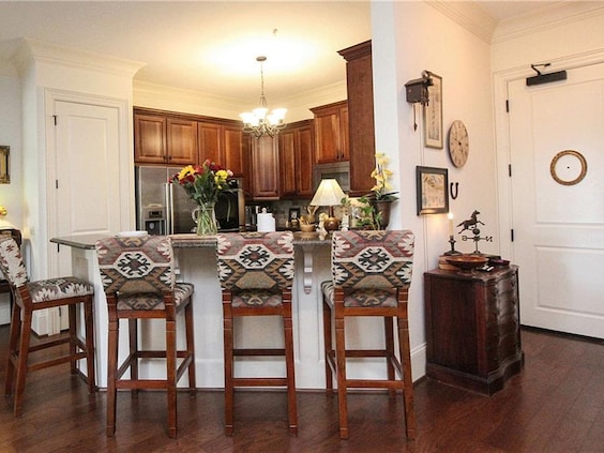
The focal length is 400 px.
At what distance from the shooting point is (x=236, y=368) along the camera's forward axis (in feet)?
8.54

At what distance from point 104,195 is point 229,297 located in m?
2.77

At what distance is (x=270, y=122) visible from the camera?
4175 mm

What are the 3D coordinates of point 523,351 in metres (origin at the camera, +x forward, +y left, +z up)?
(3.06, -1.67, -0.95)

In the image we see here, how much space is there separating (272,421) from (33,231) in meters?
3.24

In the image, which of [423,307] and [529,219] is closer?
[423,307]

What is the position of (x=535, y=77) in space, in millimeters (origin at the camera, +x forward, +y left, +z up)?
(3553, -2060, 1310)

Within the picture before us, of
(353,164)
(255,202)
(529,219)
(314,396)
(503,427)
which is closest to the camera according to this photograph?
(503,427)

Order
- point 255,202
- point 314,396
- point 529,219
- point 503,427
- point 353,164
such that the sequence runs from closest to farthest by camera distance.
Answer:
point 503,427 → point 314,396 → point 353,164 → point 529,219 → point 255,202

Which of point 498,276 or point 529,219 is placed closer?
point 498,276

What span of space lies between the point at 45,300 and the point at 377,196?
84.2 inches

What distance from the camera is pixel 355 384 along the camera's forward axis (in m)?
2.01

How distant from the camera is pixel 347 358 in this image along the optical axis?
2485 mm

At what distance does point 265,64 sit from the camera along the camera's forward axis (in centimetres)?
442

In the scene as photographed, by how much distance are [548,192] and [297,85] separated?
3.20m

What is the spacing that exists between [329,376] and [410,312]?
0.68 m

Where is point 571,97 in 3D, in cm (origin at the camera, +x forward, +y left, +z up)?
(342, -228, 109)

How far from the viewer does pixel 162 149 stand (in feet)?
15.8

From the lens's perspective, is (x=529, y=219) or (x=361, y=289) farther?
(x=529, y=219)

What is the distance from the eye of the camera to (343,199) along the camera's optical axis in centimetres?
289

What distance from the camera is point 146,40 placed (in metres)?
3.70

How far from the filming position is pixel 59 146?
153 inches

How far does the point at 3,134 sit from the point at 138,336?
3.10m
